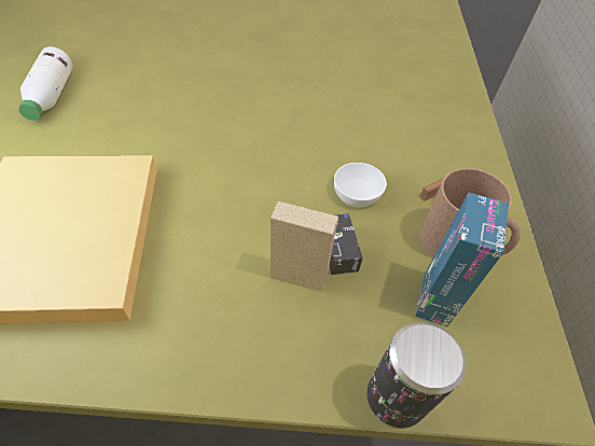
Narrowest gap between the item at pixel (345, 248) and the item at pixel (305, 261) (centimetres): 0.6
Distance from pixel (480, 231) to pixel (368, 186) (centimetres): 26.2
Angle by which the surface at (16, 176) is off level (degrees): 0
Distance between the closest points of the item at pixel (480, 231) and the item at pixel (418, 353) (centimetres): 7.3
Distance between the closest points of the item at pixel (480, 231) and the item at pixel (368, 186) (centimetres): 12.3
